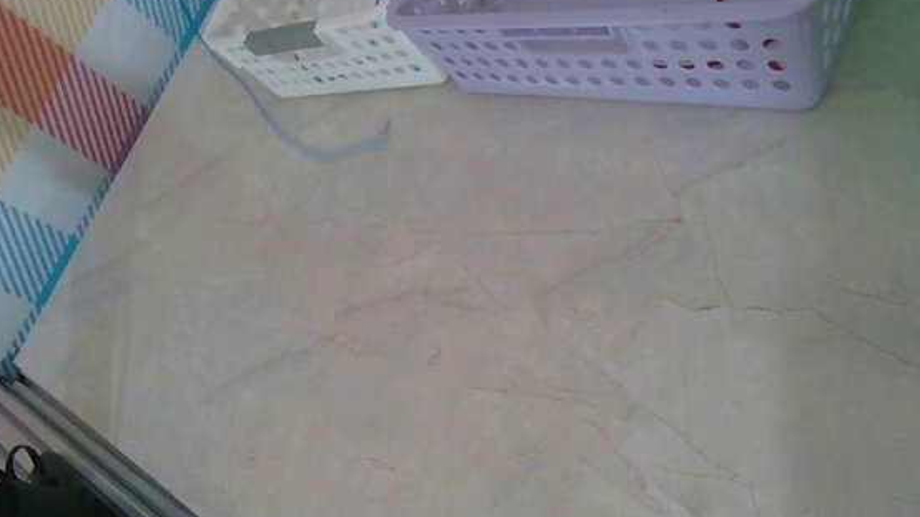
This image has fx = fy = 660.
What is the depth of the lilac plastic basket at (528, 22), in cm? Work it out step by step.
True span ≈ 24.3 cm
Edge pixels: (400, 29), (849, 29)
Apparent span = 849 - 400 = 449 px
Depth = focal length × true span / apparent span = 660 × 24.3 / 449 = 35.7 cm
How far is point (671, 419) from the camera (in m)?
0.31
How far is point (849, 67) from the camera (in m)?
0.33
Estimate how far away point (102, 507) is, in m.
0.50
